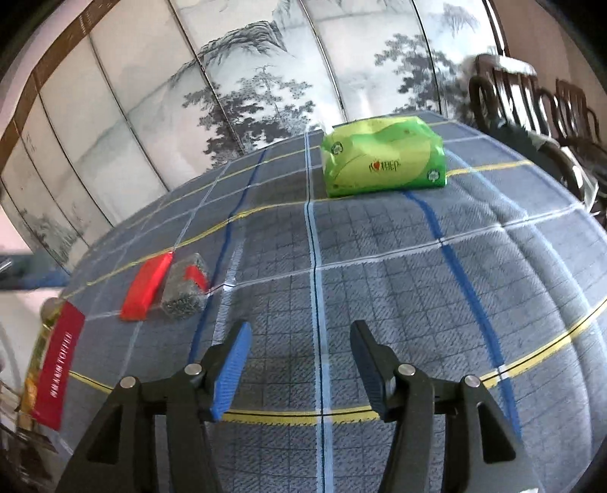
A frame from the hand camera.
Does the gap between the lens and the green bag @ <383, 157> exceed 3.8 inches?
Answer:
Yep
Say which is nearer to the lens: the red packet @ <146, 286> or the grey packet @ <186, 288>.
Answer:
The grey packet, I think.
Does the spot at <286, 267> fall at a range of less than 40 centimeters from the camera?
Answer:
Yep
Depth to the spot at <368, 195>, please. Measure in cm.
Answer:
Around 22.6 centimeters.
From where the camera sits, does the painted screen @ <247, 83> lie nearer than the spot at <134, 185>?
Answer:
Yep
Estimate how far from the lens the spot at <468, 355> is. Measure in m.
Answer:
Somewhere near 0.098 meters.
